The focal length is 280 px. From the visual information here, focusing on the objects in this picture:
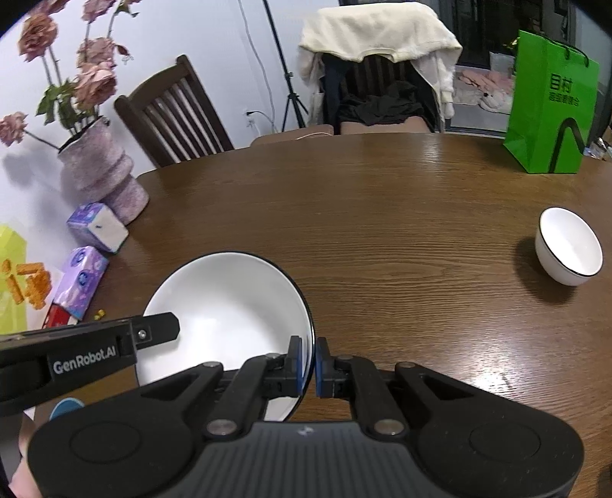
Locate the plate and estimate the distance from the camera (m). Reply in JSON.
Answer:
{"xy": [230, 303], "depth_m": 0.174}

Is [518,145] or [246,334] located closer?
[246,334]

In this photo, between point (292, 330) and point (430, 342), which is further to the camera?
point (430, 342)

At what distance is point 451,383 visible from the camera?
0.243 feet

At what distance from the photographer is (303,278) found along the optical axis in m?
0.371

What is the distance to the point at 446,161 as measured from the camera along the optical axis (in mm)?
447

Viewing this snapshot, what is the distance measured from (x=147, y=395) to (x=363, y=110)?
4.011 ft

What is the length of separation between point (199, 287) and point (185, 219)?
38.9cm

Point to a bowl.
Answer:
(569, 245)

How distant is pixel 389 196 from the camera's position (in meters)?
0.423

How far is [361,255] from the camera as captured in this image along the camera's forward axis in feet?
1.221

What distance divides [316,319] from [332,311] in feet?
0.072

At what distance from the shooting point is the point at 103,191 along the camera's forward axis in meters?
0.451

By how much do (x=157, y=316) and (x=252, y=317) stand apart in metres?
0.059

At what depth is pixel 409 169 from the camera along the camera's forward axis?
451mm

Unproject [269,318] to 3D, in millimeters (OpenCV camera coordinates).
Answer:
(-23, 25, 169)

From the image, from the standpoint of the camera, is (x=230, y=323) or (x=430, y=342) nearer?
(x=230, y=323)

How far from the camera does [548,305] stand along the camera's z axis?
27.1 cm

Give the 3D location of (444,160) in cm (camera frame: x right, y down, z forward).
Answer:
(25.3, -21.5, 45.1)
